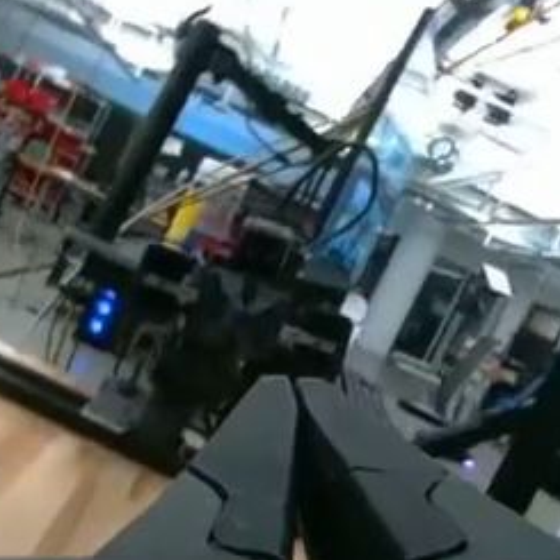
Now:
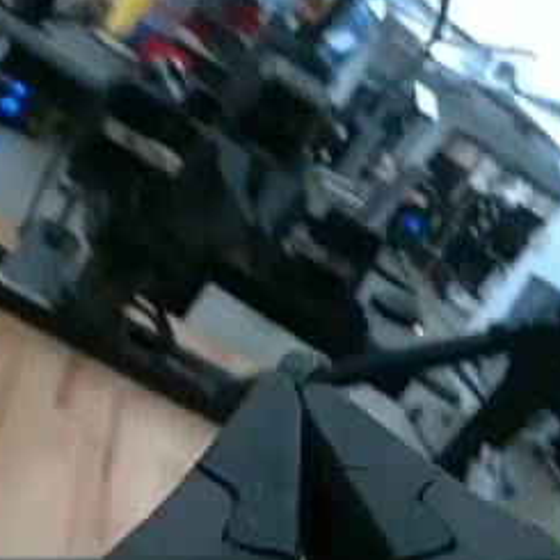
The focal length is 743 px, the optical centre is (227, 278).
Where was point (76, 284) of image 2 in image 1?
[141, 414]
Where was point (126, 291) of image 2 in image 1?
[183, 418]
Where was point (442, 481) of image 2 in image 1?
on the gripper
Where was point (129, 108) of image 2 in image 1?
[160, 265]
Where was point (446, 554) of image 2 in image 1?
on the gripper
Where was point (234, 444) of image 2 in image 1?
on the gripper
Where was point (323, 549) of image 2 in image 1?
on the gripper
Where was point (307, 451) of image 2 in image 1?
on the gripper
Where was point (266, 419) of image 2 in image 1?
on the gripper
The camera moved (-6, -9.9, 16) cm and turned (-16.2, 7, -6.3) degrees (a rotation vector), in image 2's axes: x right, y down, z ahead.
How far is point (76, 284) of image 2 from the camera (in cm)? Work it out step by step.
Same point in image 1: (141, 414)
Lens distortion: small
With the camera's turn undone = (141, 414) rotated by (16.2, -7, 6.3) degrees = (45, 187)
Disparity in y = 187 - 284 = -97 px
Pixels from centre = 187 - 278 = -91 px
Depth = (focal length * move down - pixels from centre * move ahead) / disparity = (743 * (-9.9) - (-91) * 16) / (-97) = (-7355.7 - (-1456)) / (-97) = -5899.7 / (-97) = 60.8 cm
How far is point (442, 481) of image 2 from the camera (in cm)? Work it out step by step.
Same point in image 1: it moves with the camera, so can't triangulate
Depth: about 7.2 cm
